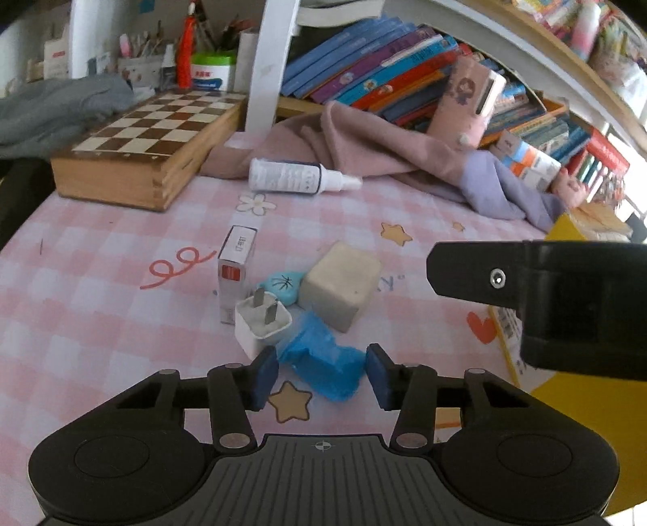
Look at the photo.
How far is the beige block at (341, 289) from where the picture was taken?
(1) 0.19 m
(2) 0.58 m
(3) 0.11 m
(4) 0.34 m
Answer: 1
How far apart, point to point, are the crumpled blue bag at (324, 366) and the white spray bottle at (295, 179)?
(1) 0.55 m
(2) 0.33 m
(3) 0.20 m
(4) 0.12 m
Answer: 3
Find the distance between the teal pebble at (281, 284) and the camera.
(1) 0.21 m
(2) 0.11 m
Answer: 1
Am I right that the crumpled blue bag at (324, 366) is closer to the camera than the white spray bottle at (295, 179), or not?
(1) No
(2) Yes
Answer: 2
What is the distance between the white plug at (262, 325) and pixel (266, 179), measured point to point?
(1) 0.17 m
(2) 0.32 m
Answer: 1
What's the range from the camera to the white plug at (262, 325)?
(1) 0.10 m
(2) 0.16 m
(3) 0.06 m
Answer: 2
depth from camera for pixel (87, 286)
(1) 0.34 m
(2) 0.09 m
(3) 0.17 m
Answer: 3
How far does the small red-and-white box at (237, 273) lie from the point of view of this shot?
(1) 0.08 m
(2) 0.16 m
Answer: 2
